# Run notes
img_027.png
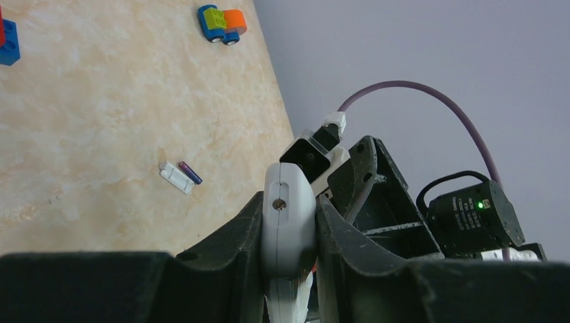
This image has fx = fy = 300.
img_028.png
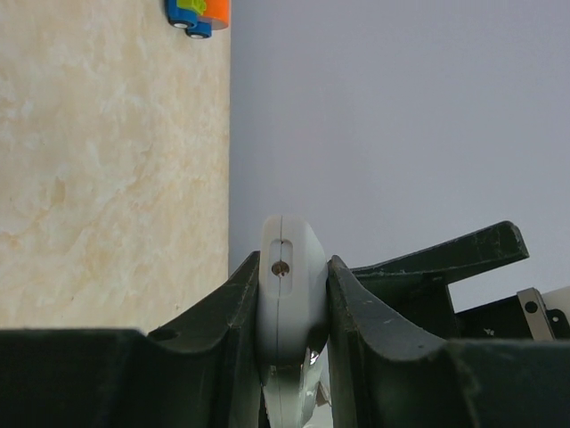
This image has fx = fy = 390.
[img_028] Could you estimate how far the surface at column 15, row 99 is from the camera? 258 mm
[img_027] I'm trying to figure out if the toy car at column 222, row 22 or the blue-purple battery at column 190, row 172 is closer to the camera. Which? The blue-purple battery
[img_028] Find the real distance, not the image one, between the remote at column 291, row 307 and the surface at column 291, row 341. 9 mm
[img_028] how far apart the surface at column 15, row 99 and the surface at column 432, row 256 283 mm
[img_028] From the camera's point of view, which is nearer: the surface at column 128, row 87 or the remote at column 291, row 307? The remote at column 291, row 307
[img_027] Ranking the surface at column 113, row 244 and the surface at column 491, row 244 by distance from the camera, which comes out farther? The surface at column 113, row 244
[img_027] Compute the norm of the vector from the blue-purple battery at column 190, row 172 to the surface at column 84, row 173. 146 mm
